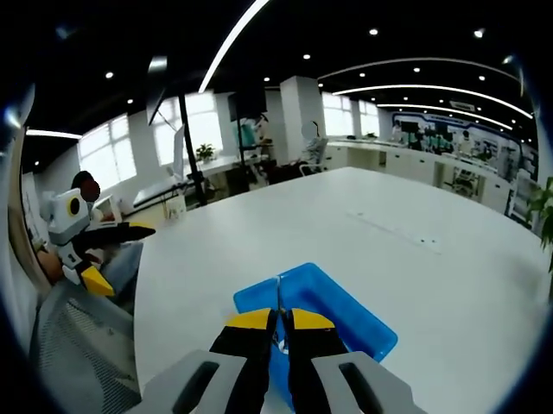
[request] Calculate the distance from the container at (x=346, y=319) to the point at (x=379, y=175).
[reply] roughly 90 cm
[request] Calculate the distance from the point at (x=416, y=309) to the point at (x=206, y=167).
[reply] roughly 238 cm
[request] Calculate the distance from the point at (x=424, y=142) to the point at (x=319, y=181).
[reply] roughly 497 cm
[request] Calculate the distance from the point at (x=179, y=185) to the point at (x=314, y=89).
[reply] roughly 410 cm
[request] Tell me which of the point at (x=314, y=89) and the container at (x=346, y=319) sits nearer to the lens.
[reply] That would be the container at (x=346, y=319).
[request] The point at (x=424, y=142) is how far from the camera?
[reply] I'd estimate 342 cm.
